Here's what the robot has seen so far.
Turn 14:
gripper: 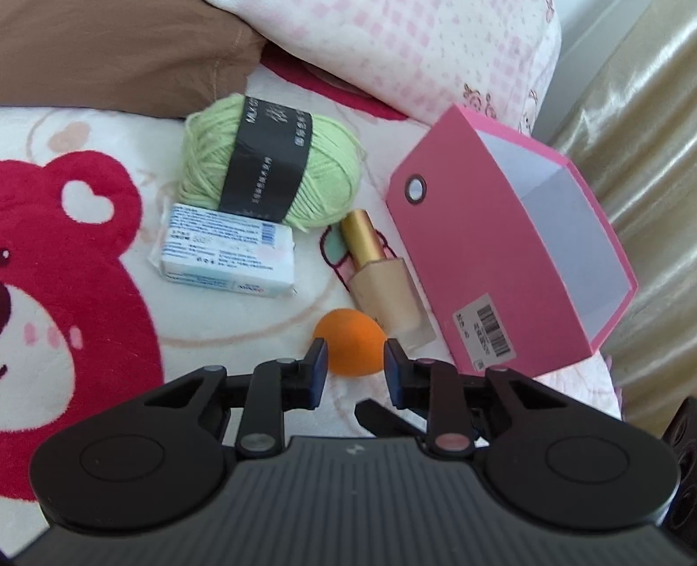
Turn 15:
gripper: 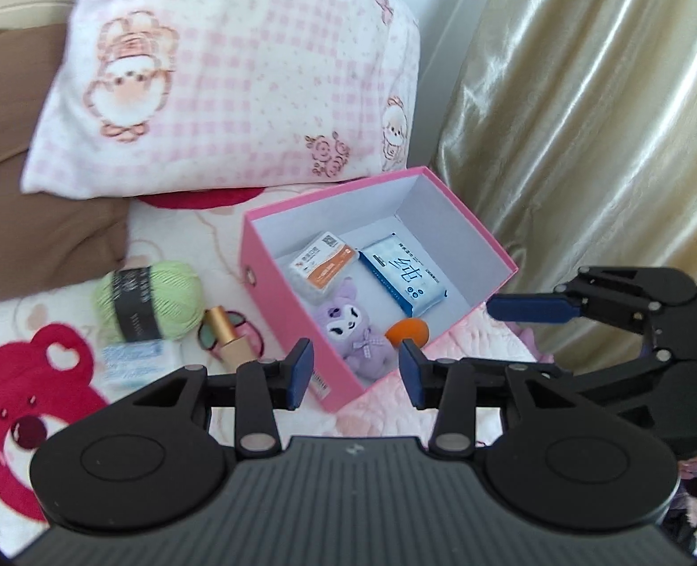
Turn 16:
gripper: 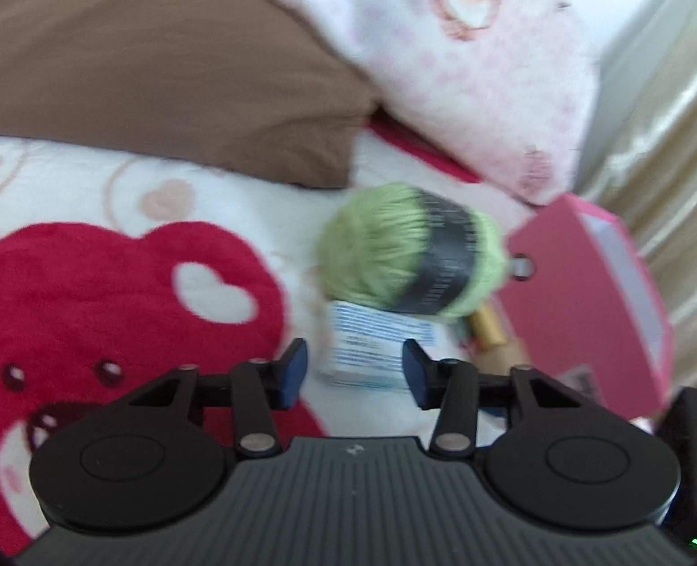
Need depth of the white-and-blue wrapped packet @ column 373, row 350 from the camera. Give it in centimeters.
17.1cm
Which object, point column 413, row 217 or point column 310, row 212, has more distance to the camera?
Point column 310, row 212
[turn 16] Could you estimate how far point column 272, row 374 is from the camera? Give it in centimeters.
10.3cm
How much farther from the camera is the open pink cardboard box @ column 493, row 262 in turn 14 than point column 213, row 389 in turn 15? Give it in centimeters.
11.9cm
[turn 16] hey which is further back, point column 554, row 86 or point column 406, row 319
Point column 554, row 86
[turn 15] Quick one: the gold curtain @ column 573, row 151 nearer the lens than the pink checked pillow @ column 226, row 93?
Nope
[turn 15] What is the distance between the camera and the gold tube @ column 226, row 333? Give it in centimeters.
33.4cm
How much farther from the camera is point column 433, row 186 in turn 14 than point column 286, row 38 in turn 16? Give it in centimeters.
8.4cm
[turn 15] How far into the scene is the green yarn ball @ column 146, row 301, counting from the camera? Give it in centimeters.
26.6cm
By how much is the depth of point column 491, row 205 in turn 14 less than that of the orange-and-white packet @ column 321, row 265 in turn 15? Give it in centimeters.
19.6cm
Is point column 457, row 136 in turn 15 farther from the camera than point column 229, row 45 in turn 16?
Yep
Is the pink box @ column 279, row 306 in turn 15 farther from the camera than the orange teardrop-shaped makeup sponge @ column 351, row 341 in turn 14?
Yep
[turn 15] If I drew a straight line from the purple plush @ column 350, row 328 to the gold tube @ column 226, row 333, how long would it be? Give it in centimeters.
13.5cm
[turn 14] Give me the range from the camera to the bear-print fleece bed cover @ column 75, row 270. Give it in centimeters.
13.9cm
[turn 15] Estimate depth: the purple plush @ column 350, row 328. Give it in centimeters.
36.0cm
